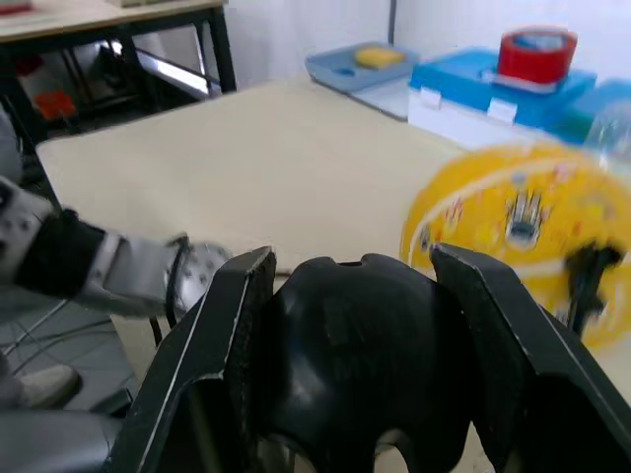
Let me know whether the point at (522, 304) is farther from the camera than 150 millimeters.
No.
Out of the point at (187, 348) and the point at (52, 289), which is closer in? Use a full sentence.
Of the point at (187, 348) and the point at (52, 289), the camera is closer to the point at (187, 348).
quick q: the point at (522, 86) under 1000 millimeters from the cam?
Yes.
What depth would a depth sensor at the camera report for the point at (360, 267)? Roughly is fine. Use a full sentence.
The camera is separated from the point at (360, 267) by 85 millimeters.
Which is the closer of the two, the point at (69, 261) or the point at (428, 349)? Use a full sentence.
Of the point at (428, 349) and the point at (69, 261), the one nearer the lens is the point at (428, 349).
